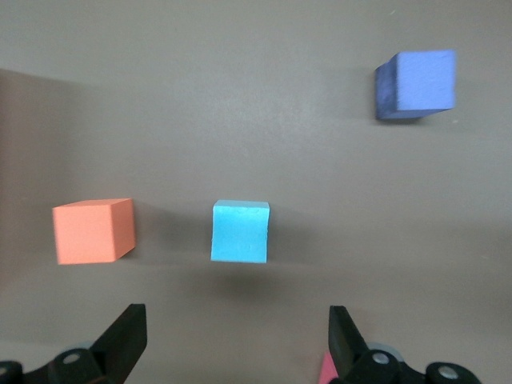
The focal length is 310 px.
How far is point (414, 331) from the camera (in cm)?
40.7
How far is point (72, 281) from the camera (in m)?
0.39
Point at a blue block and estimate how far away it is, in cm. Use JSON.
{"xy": [241, 232], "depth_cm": 33.2}
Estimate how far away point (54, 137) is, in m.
0.38
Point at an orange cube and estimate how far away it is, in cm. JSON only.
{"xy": [92, 230], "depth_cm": 32.8}
